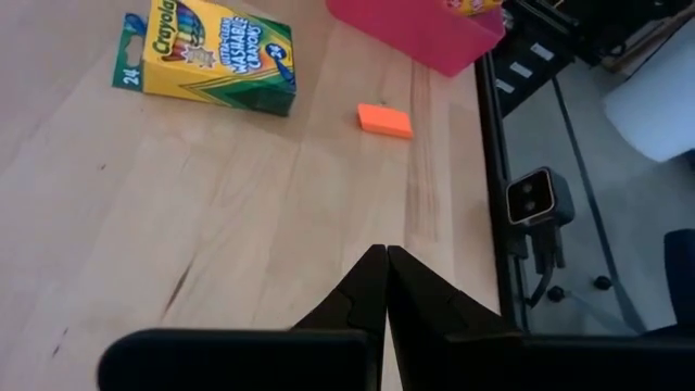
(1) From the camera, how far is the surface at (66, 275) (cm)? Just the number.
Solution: 16.8
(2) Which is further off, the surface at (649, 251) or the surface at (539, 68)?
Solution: surface at (649, 251)
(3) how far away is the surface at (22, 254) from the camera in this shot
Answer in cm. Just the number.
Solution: 16.4
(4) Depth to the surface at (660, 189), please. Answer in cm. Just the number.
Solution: 270.4
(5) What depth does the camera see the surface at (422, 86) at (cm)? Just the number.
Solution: 37.6
